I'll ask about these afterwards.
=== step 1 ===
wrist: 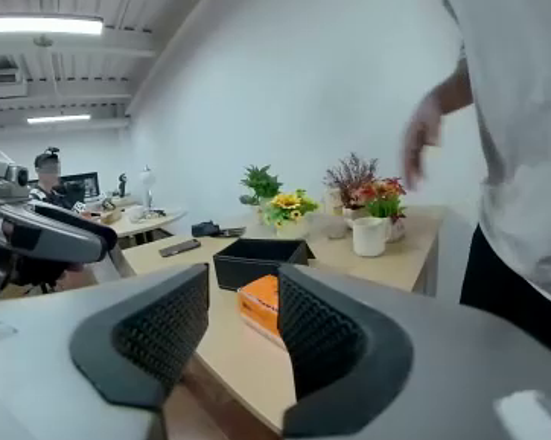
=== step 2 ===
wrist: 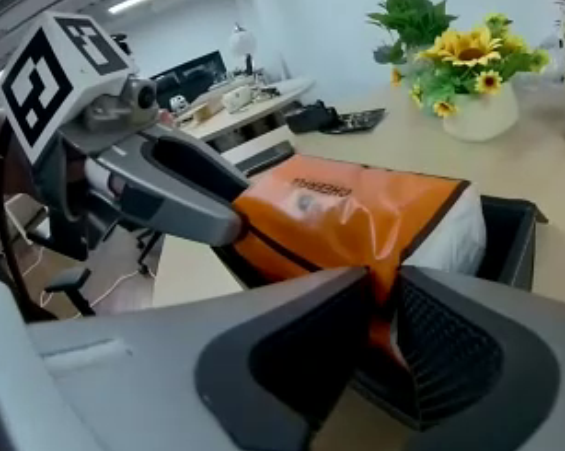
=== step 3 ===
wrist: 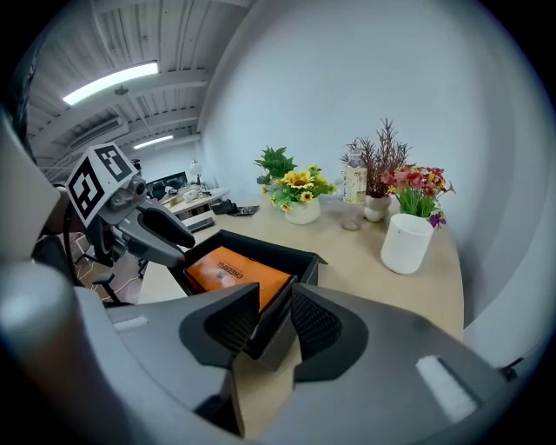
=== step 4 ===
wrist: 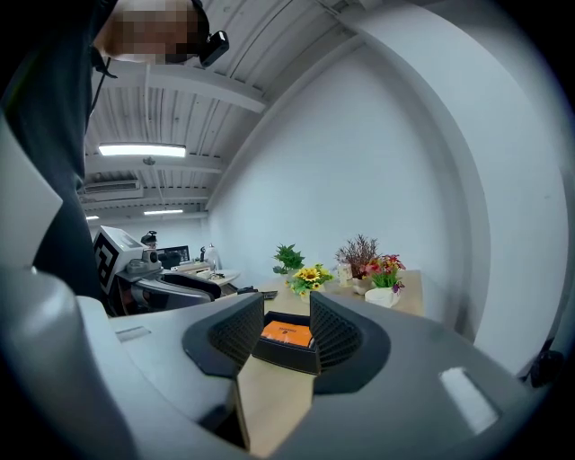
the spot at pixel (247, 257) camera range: 237.1 cm.
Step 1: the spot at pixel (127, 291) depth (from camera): 7.2 cm.
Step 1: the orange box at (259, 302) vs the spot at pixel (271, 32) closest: The orange box at (259, 302).
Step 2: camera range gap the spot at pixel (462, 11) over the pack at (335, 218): 51.0 cm.
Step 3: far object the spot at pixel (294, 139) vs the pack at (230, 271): The spot at pixel (294, 139).
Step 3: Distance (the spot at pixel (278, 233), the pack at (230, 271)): 25.5 cm.
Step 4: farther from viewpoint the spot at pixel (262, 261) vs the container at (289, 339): The spot at pixel (262, 261).
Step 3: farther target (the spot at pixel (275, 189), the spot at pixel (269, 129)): The spot at pixel (269, 129).
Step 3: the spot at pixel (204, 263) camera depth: 17.9 cm.
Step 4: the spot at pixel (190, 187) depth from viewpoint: 373.7 cm.
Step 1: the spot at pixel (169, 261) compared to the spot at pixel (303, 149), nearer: The spot at pixel (169, 261).
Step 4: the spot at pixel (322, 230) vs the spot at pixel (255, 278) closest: The spot at pixel (322, 230).
